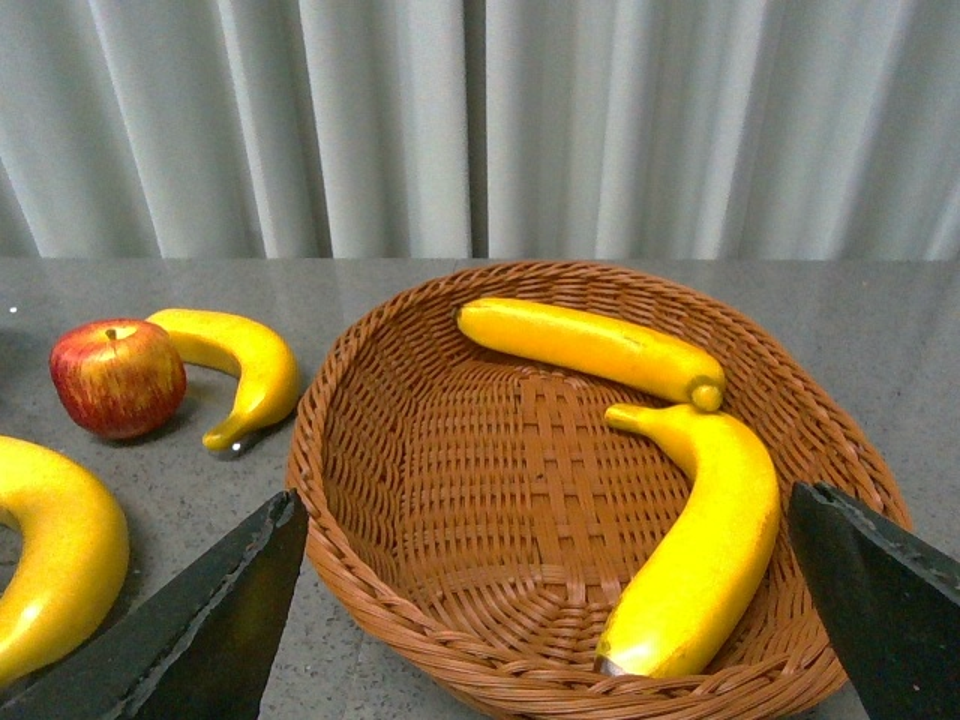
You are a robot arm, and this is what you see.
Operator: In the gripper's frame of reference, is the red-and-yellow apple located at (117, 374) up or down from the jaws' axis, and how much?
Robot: Go 105 mm down.
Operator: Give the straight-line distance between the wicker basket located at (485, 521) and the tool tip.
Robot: Approximately 203 mm.
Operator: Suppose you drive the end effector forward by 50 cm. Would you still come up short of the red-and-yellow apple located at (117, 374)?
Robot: no
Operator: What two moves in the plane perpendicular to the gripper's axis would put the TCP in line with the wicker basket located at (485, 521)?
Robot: Move the gripper 6 mm left and 144 mm down.
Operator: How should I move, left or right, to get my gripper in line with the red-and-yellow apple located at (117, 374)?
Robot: The red-and-yellow apple located at (117, 374)? left.
